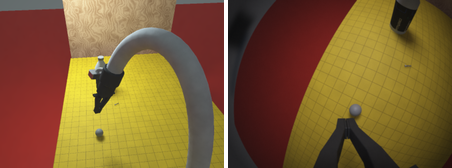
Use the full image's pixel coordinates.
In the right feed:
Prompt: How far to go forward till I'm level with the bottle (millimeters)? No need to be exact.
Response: 53 millimeters

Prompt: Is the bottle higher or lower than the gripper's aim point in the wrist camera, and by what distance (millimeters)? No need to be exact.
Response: 238 millimeters up

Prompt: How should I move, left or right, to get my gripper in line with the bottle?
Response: Right

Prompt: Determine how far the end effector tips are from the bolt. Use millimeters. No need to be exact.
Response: 244 millimeters

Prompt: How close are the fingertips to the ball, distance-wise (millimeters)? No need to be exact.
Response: 105 millimeters

